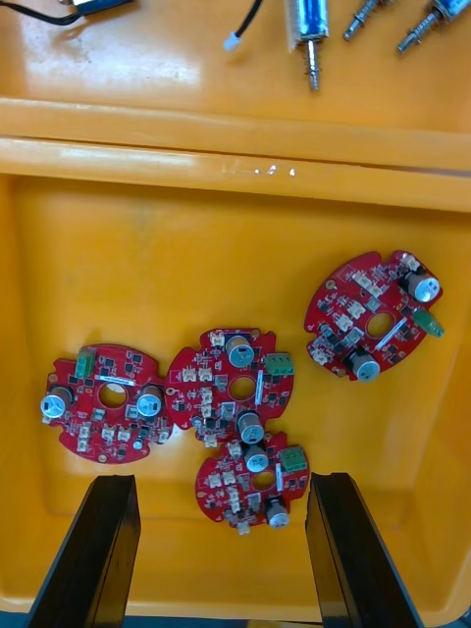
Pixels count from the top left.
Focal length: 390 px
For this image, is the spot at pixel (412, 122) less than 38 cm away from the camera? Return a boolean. True
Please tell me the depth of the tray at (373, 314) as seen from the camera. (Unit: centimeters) 25.0
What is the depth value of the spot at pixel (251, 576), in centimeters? 28.4
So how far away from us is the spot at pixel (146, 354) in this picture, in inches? 10.5
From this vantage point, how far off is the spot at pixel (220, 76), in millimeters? 210
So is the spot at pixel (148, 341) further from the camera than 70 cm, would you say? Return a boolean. False
